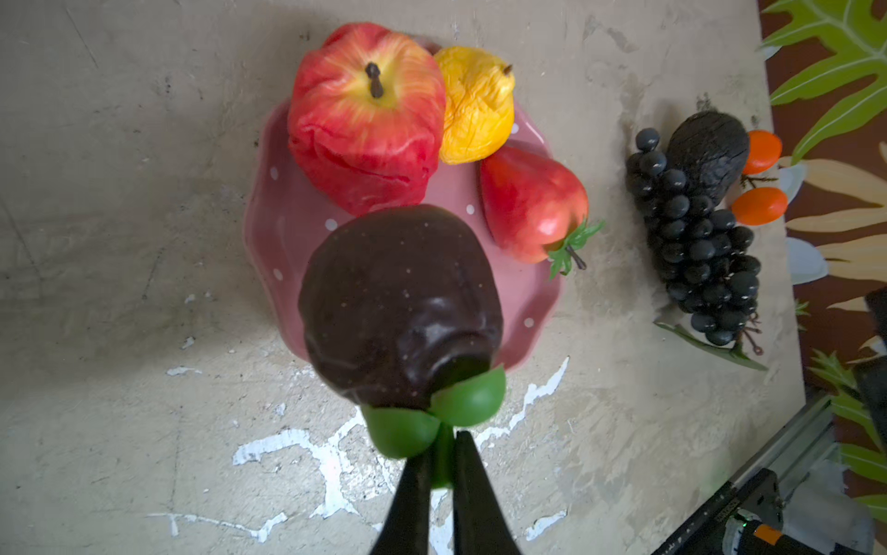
Between the small orange located at (759,206) and the image centre, which has the smaller pixel x-coordinate, the centre or the object? the centre
Which direction should a lid resting on the red apple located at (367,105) be shifted in the image to cover the small orange located at (759,206) instead, right or left? right
If a ripple spread out evenly in all directions from the camera, which object would it pass second, the red apple or the small orange located at (759,206)? the small orange
Flicking between left and right images of a stereo camera here, which would appear to jump less: the red apple or the small orange located at (759,206)? the small orange
